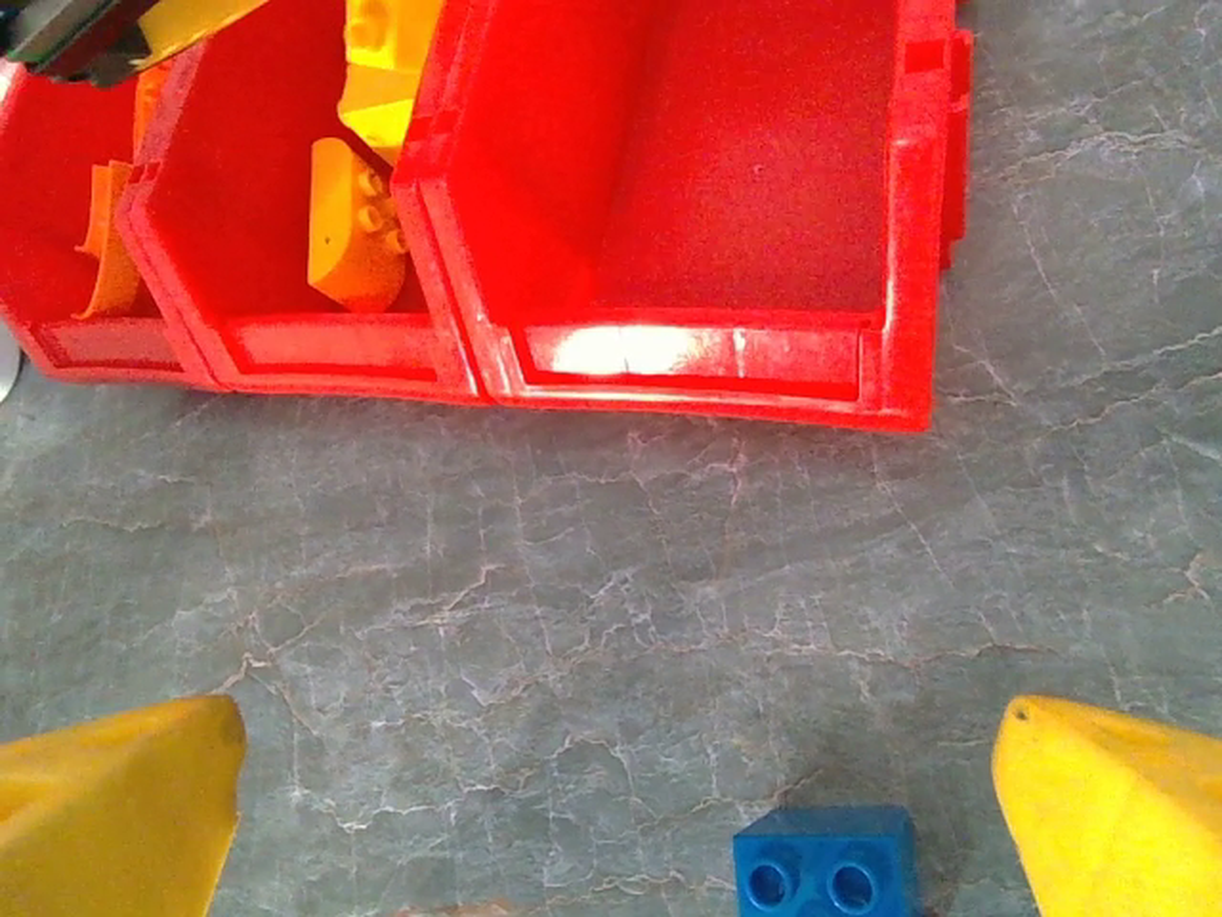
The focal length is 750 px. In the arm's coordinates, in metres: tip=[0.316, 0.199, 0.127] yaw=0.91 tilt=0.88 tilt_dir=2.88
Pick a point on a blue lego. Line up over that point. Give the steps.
Blue lego: at (825, 866)
Spot straight below the gripper: (811, 721)
Offset right in the image ≈ 0.010 m
Offset up in the image ≈ -0.025 m
Image right, in the arm's axes = (cos(yaw), sin(yaw)) = (cos(0.91), sin(0.91)) = (0.614, 0.790)
Image up, in the arm's axes = (-sin(yaw), cos(yaw)) = (-0.790, 0.614)
Move = offset right × image right + offset up × image up = 0.010 × (0.614, 0.790) + (-0.025) × (-0.790, 0.614) = (0.026, -0.007) m
Goal = tip + move = (0.316, 0.199) + (0.026, -0.007) = (0.342, 0.192) m
Distance to move = √(0.026² + (-0.007)²) = 0.027 m
Lined up already (within 0.02 m)? 0.027 ≥ 0.02, so no
